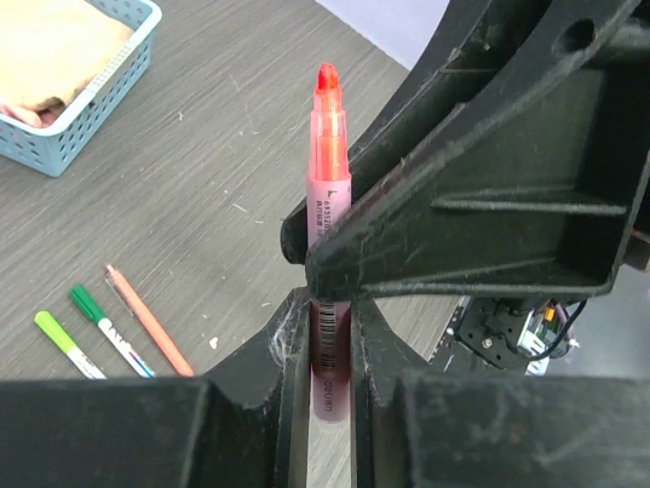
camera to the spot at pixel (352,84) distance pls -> It's 674 mm away.
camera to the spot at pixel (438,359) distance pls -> It's 517 mm away.
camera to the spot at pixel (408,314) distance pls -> It's 531 mm away.
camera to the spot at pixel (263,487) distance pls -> It's 64 mm away.
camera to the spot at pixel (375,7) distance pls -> It's 745 mm away.
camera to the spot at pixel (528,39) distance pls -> It's 106 mm away.
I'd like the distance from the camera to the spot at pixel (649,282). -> Depth: 683 mm.
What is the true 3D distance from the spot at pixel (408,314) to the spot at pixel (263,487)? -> Straight line: 480 mm.
